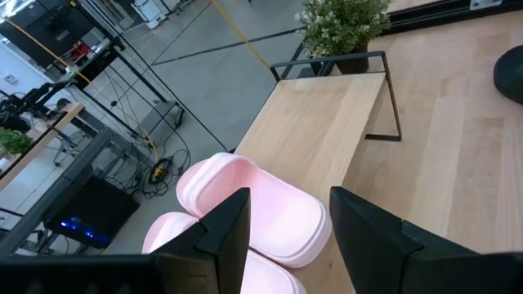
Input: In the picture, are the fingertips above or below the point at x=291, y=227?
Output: above
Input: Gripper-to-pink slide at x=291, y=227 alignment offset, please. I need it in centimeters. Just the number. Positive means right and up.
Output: (1.7, -10.9)
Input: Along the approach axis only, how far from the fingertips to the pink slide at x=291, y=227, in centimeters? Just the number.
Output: 12.6
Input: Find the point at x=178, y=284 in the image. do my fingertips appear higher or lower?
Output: higher
